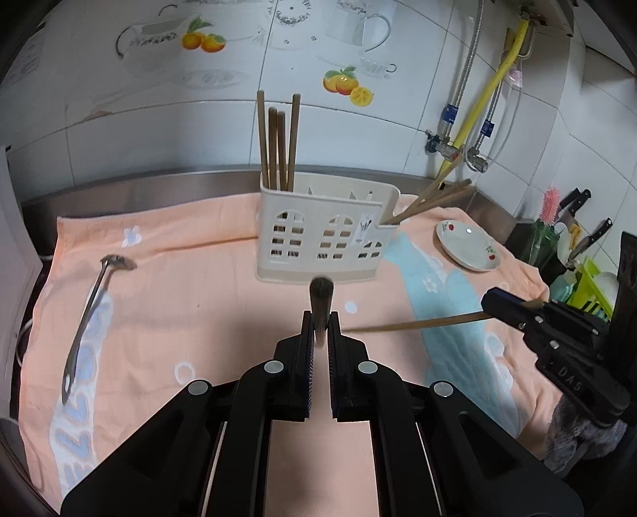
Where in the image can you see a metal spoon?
[90, 314]

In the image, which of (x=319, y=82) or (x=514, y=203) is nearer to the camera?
(x=319, y=82)

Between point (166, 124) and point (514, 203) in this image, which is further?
point (514, 203)

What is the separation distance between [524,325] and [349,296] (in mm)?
257

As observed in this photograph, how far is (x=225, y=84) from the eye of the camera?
0.882 feet

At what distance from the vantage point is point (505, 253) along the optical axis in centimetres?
49.0

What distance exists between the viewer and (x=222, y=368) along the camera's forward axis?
0.232 metres

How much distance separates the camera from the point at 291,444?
18.7 centimetres

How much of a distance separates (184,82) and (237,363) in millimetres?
377

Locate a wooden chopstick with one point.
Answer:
[319,298]

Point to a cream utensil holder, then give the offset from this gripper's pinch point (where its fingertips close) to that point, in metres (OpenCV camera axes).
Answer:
[325,235], offset (0.005, -0.062, 0.177)

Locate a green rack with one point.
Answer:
(589, 278)

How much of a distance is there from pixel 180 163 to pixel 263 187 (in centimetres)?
18.4

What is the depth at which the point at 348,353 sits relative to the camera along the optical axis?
8.8cm

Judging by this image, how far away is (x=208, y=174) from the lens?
331 millimetres

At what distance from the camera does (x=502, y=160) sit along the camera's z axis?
20.70 inches

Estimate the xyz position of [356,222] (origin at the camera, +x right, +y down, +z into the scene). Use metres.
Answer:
(0.044, -0.043, 0.302)

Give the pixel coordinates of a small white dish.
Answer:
(468, 247)

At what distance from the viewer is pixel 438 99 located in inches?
15.63

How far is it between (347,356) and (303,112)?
376 millimetres

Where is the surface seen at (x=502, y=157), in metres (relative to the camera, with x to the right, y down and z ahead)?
(0.523, -0.289, 0.522)

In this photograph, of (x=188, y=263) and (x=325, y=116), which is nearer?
(x=188, y=263)
